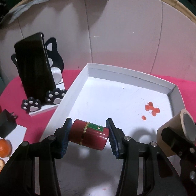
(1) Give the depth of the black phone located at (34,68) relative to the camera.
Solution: about 0.147 metres
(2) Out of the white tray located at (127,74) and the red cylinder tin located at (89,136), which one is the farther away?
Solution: the white tray
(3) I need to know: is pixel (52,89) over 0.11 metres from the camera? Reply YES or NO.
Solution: YES
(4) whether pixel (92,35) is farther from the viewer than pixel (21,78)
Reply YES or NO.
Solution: YES
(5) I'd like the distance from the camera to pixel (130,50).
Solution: about 0.217 metres
